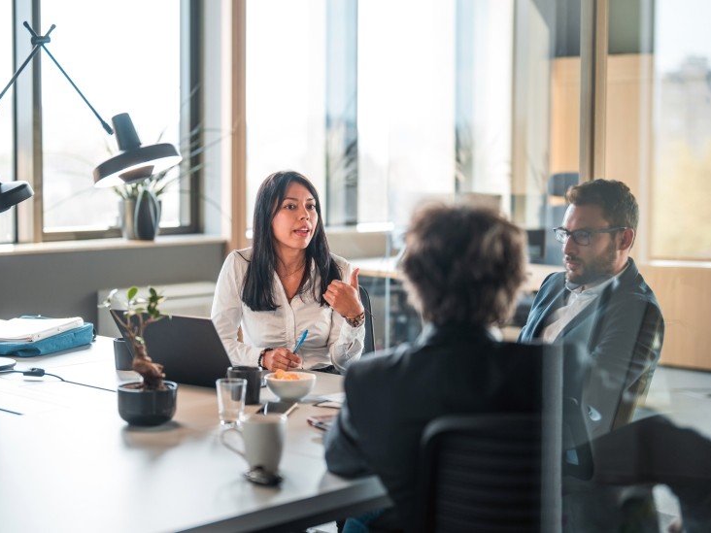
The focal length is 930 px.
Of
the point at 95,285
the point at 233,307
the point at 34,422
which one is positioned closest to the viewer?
the point at 34,422

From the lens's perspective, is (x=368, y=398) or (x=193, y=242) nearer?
(x=368, y=398)

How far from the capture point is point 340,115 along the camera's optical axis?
4.63 meters

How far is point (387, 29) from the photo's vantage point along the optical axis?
3750mm

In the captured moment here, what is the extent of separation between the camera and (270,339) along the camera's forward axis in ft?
9.46

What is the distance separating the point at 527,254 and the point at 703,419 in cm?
40

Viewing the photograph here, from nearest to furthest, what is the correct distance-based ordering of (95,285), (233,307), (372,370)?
(372,370)
(233,307)
(95,285)

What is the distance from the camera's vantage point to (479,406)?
146 cm

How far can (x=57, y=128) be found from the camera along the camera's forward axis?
4577mm

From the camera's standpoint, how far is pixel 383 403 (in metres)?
1.47

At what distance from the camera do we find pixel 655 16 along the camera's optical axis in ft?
5.18

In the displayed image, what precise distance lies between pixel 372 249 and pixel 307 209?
4.39ft

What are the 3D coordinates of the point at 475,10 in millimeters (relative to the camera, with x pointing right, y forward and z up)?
(288, 2249, 617)

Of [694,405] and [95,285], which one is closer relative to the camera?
[694,405]

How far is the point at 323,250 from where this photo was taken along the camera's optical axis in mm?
3002

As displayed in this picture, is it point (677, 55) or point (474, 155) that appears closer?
point (677, 55)

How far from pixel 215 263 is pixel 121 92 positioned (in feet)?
3.39

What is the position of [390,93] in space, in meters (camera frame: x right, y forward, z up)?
(0.14, 3.73, 0.69)

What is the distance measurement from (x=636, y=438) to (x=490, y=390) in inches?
12.5

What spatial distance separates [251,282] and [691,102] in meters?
1.66

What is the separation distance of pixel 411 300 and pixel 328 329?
4.10 feet

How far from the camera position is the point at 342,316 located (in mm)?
2783

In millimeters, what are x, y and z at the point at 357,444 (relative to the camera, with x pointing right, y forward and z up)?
(4, 1527, -290)
